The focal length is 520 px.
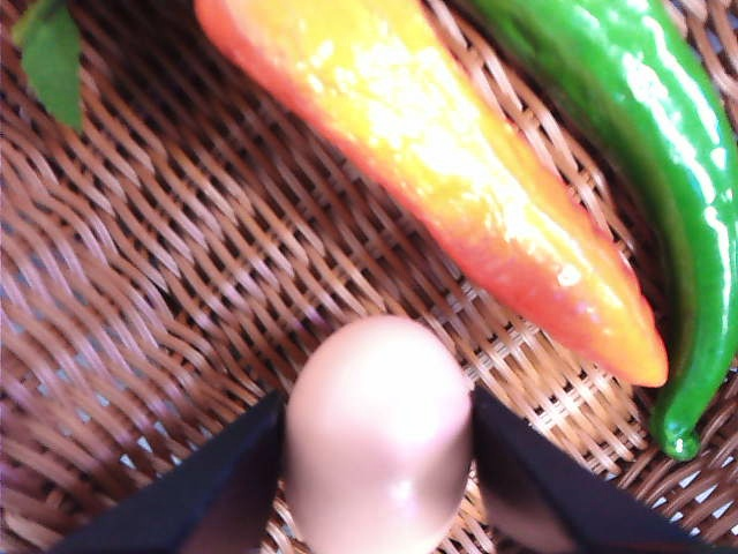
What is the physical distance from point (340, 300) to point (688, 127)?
0.090m

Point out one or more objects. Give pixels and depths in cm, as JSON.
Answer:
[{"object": "egg", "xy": [378, 434], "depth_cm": 9.9}, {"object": "basket", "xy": [174, 289], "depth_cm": 13.9}]

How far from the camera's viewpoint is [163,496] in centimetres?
7.8

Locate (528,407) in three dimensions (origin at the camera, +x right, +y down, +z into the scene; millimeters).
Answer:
(41, 37, 148)

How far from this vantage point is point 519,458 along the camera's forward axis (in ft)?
0.297

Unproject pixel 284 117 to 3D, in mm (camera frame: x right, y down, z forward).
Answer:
(-25, -40, 133)

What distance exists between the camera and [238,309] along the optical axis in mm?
141

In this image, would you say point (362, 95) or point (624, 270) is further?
point (624, 270)

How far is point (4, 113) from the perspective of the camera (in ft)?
0.428

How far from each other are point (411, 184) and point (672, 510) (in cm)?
11.3

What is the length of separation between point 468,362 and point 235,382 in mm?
64

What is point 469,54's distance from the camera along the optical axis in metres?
0.127

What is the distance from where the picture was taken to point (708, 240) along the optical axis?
0.118 meters

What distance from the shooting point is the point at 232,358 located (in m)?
0.143

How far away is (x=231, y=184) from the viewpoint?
5.32 inches

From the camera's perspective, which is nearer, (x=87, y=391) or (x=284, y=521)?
(x=87, y=391)

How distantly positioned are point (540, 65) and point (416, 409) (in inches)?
3.12

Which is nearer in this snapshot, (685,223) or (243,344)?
(685,223)
